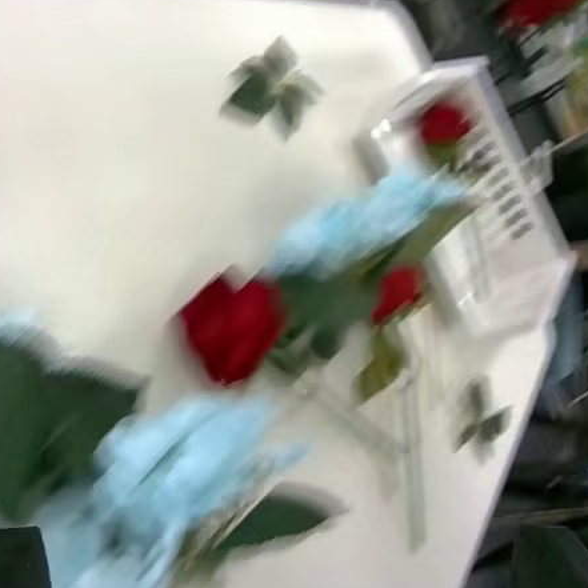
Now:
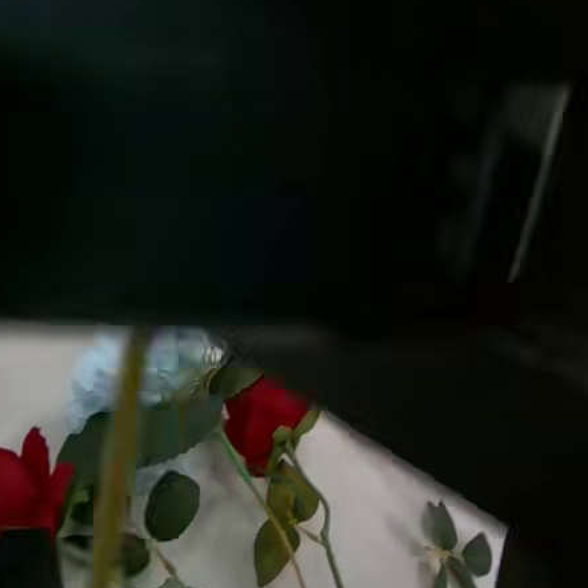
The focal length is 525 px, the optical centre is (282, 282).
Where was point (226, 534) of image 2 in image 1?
[347, 360]
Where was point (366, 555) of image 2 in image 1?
[428, 398]
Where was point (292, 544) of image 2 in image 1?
[389, 378]
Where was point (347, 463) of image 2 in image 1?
[430, 330]
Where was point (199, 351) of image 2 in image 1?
[371, 235]
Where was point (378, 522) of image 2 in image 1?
[441, 378]
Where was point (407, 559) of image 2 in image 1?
[454, 408]
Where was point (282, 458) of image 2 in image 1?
[393, 318]
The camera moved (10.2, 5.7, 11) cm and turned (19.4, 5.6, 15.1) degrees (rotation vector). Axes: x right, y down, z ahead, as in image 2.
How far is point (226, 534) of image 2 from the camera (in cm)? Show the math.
Same point in image 1: (347, 360)
Lens distortion: small
Without the rotation = (347, 360) rotated by (-19.4, -5.6, -15.1) degrees = (345, 540)
Shift in x = 345 - 226 = 119 px
Pixels from centre = 345 - 282 = 63 px
Depth = (focal length · move right - pixels from centre · move ahead) / shift = (525 · 10.2 - 63 · 11) / 119 = (5355 - 693) / 119 = 4662 / 119 = 39.2 cm
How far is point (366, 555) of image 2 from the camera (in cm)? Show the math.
Same point in image 1: (428, 398)
Lens distortion: small
Without the rotation = (428, 398) rotated by (-19.4, -5.6, -15.1) degrees = (442, 557)
Shift in x = 442 - 366 = 76 px
Pixels from centre = 442 - 282 = 160 px
Depth = (focal length · move right - pixels from centre · move ahead) / shift = (525 · 10.2 - 160 · 11) / 76 = (5355 - 1760) / 76 = 3595 / 76 = 47.3 cm
